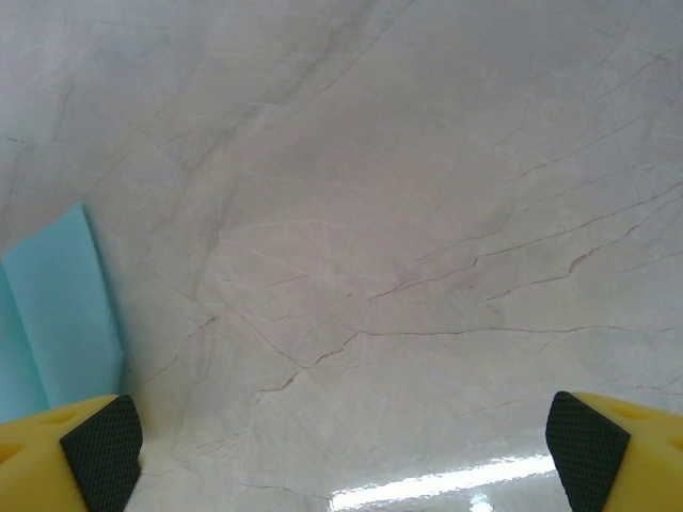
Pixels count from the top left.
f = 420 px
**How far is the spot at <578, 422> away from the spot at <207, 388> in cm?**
about 19.3 centimetres

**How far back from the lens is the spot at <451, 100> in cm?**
about 17.3 centimetres

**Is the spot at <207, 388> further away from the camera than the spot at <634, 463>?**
yes

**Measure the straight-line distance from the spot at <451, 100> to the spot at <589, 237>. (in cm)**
about 7.6 centimetres

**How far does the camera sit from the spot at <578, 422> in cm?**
about 8.2 centimetres

